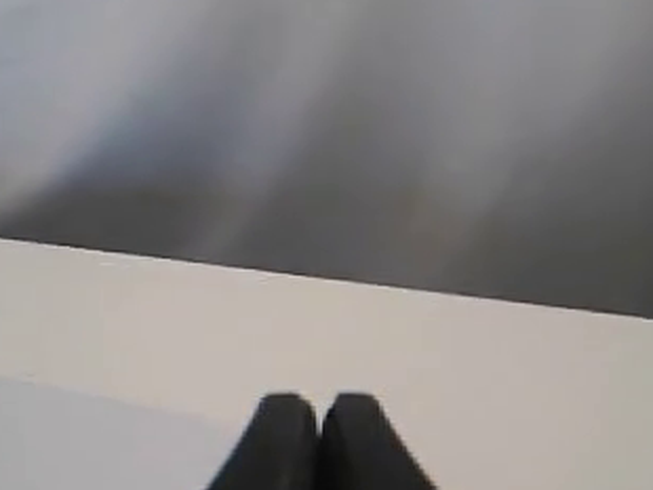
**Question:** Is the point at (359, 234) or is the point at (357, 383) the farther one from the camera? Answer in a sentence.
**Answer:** Seen from the camera, of the point at (359, 234) and the point at (357, 383) the further one is the point at (359, 234).

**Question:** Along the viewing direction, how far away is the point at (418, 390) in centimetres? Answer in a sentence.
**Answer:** The distance from the camera to the point at (418, 390) comes out to 61.6 cm.

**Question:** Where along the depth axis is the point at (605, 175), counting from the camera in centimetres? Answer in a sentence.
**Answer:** Measured from the camera, the point at (605, 175) is 81.3 cm away.

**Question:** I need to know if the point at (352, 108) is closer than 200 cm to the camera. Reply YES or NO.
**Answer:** YES

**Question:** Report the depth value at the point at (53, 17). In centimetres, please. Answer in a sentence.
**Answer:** The depth of the point at (53, 17) is 91.0 cm.

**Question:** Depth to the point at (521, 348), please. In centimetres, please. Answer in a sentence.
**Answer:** The point at (521, 348) has a depth from the camera of 63.8 cm.

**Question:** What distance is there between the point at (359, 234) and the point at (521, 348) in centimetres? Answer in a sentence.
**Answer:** Between the point at (359, 234) and the point at (521, 348), the distance is 31.5 cm.

